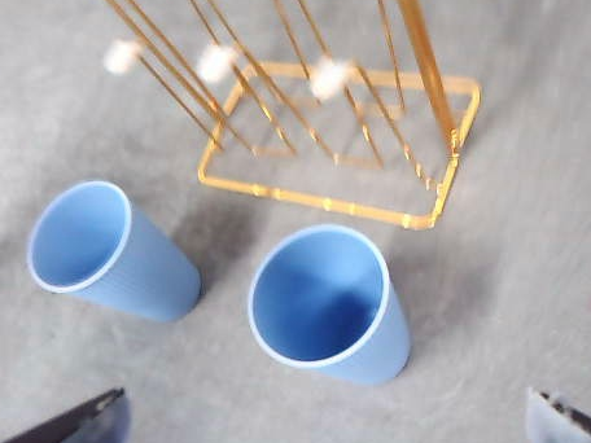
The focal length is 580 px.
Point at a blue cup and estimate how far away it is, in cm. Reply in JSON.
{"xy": [96, 249], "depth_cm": 44.9}
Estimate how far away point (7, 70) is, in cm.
67.6
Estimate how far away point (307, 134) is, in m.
0.500
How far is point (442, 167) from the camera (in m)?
0.442
